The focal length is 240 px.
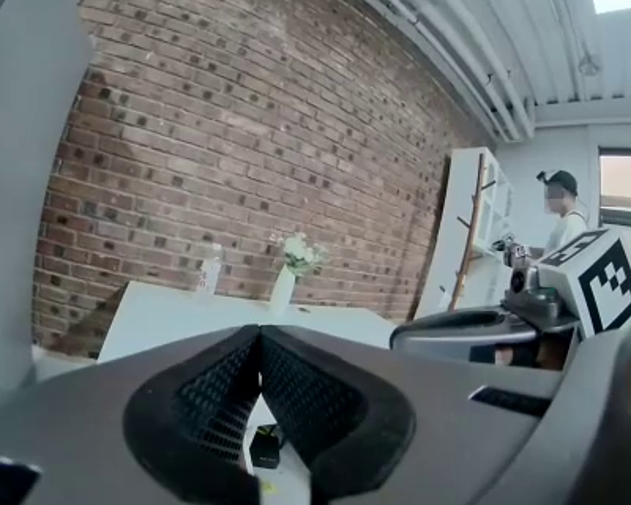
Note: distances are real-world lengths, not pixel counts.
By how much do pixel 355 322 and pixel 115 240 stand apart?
1.071 metres

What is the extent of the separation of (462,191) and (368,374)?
191.1 cm

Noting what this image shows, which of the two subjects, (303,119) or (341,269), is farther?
(341,269)

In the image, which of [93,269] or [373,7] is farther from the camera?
[373,7]

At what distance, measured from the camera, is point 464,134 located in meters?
1.942

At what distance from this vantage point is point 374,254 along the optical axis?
142.2 cm

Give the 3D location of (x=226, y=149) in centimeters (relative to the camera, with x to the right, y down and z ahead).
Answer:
(-32.5, -38.9, 79.5)

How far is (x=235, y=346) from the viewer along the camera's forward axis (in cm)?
9.2

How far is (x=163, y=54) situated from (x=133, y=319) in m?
0.912

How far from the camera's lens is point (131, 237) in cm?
67.2

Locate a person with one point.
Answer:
(562, 209)

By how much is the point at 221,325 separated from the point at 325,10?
1.544 meters

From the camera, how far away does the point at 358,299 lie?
1426mm

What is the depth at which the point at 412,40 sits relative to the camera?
52.55 inches

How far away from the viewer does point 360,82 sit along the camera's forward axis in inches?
43.69

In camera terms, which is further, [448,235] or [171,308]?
[448,235]

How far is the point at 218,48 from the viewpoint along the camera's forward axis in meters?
0.662

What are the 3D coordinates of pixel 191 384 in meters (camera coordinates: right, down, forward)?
(-0.035, 0.042, 0.064)
